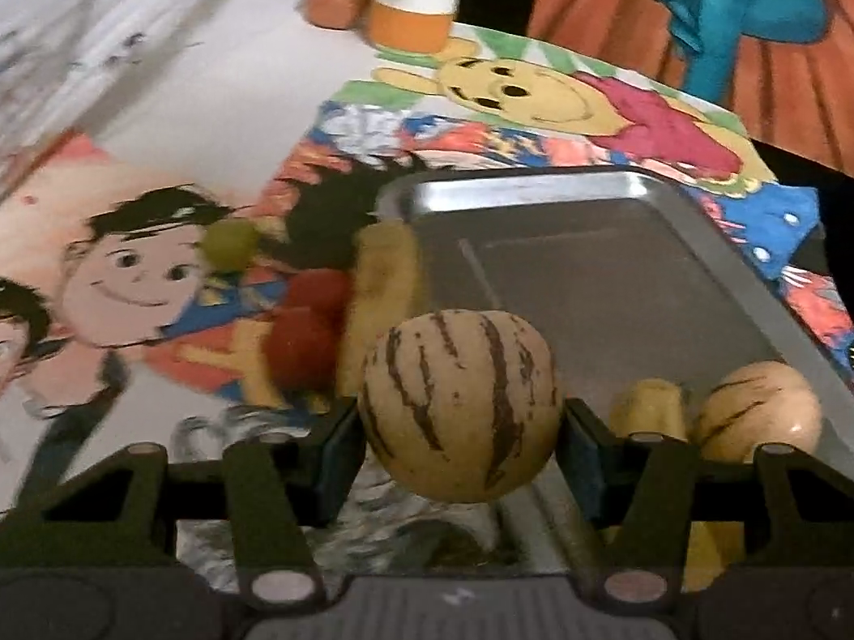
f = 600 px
If I drew a straight line from the orange-brown fruit at 335,1 to the tabletop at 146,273, how long would it be?
0.383 m.

Between the tabletop and the striped melon, which is further from where the shot was taken?
The tabletop.

I need the width of the striped melon.
0.047 m.

Looking at this photo, is the orange-brown fruit at 335,1 or the metal tray farther from where the picture was taken?
The orange-brown fruit.

Report the depth value at the green fruit at 232,241.
0.260 m.

